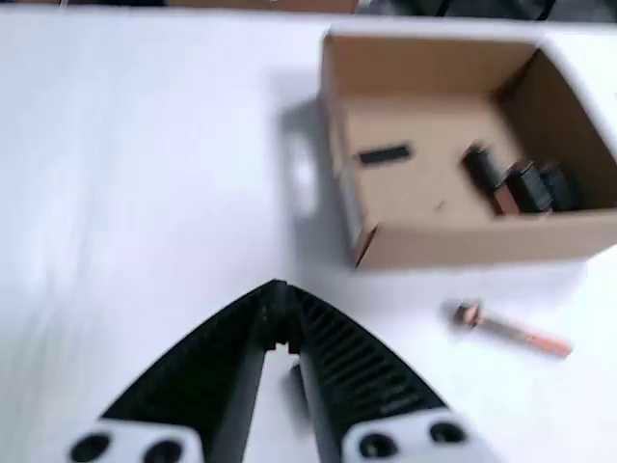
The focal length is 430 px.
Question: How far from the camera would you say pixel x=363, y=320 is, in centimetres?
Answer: 28.7 cm

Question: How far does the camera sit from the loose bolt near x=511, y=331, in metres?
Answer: 0.286 m

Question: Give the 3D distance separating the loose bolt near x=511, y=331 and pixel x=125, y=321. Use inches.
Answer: 9.7 in

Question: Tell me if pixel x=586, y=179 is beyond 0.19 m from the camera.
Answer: yes

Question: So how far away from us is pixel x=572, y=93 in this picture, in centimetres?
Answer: 34.8 cm

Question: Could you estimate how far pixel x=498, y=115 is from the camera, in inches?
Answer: 16.0 in

